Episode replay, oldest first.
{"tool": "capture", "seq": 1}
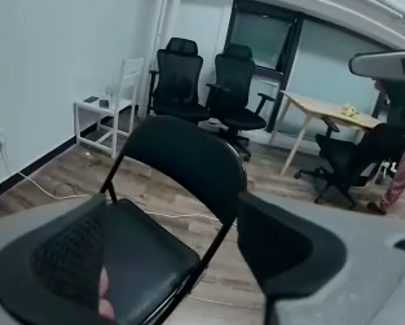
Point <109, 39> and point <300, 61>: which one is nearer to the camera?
Point <109, 39>
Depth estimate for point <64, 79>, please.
About 1.13 metres
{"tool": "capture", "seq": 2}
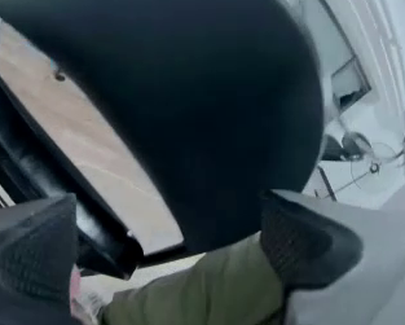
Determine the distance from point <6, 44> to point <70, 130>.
About 0.75 metres
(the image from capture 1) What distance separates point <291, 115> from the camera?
About 2.76 metres
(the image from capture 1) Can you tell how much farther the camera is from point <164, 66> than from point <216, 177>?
About 1.30 metres
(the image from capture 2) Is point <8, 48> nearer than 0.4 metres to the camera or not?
No
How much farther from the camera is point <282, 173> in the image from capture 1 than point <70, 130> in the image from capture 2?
1.16 metres
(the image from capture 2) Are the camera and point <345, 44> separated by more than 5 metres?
No
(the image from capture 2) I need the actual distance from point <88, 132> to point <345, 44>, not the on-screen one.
About 3.49 metres
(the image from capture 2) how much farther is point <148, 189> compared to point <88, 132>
About 0.16 metres
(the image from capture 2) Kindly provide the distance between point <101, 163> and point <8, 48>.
About 0.97 metres
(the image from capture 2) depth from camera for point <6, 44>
About 0.70 metres
